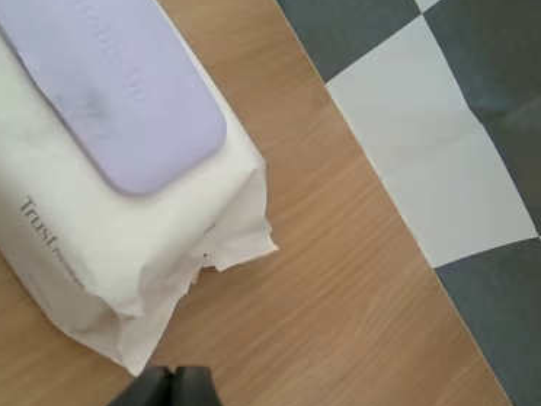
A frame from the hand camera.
the point at (x=450, y=153) camera range: 14.9 in.
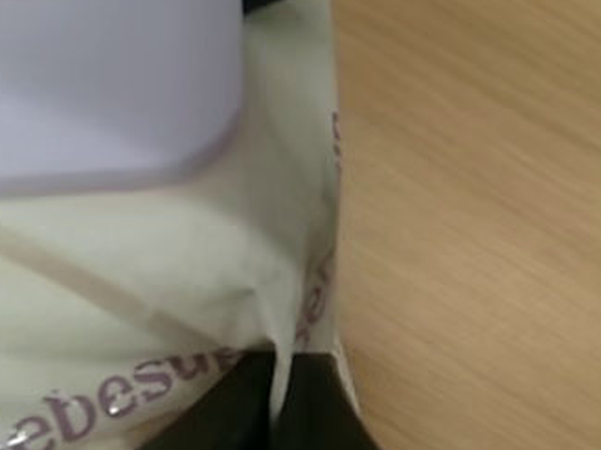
the point at (x=458, y=386) camera range: 7.3 in.
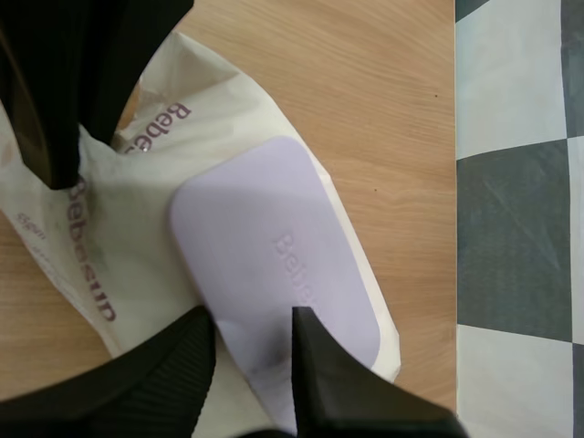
the point at (x=279, y=49) camera range: 9.3 in.
